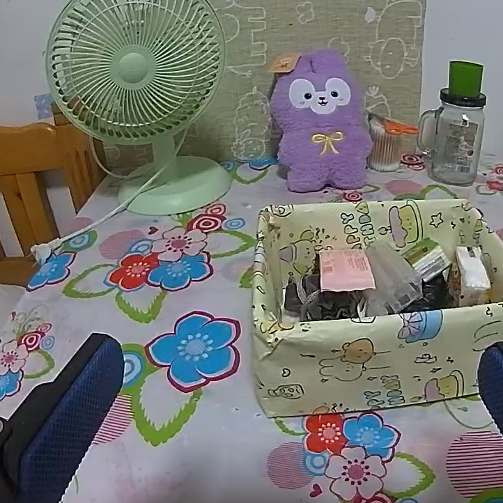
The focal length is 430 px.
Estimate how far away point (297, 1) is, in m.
0.62
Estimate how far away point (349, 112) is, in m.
0.61
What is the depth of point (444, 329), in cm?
25.1
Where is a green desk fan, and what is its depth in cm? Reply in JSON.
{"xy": [136, 47], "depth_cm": 42.3}
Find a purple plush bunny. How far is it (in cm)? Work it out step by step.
Pixel: (318, 100)
Endpoints: (279, 127), (363, 115)
Size in pixels = √((363 − 279)² + (127 − 115)²) = 85 px
Physical size ≈ 12.7 cm
Distance from the camera = focal length × physical size / size in pixels = 430 × 12.7 / 85 = 64.2 cm
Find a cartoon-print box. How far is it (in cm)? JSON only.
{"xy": [384, 361], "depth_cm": 25.9}
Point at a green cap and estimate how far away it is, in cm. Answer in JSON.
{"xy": [465, 75], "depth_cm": 56.8}
